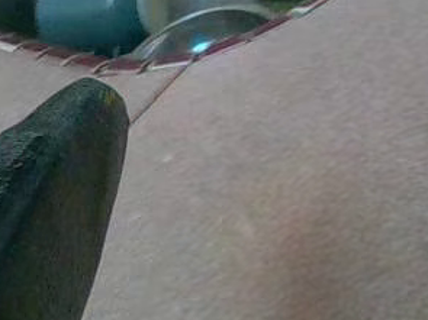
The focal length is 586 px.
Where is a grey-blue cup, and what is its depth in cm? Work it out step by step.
Pixel: (96, 9)
Opposite edges: (35, 12), (143, 12)
Apparent size = 143 - 35 = 108 px
True size: about 9.1 cm
Distance = focal length * true size / apparent size = 586 * 9.1 / 108 = 49.4 cm
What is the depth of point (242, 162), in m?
0.170
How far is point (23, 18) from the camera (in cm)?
52.4
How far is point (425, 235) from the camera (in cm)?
13.6
